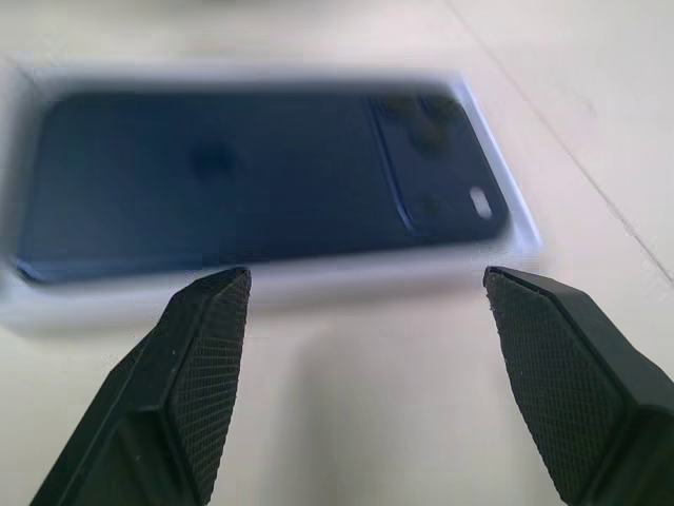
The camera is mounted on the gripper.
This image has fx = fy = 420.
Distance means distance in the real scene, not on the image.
Operator: Next, the distance between the point at 36,263 and the point at 407,221. Round it.
Robot: Roughly 5 inches in a straight line.
Operator: Does the point at 542,326 appear closer to the camera than the point at 407,221 in this picture? Return a boolean.
Robot: True
Operator: Tell me the distance from the viewpoint to the point at 398,224. Round it.
Robot: Approximately 6 inches.
Operator: Find the distance between the point at 375,142 and the camera. Round it.
Robot: Looks like 7 inches.
Operator: What distance is the point at 207,444 from the camera at? Round it.
Robot: It's 3 inches away.
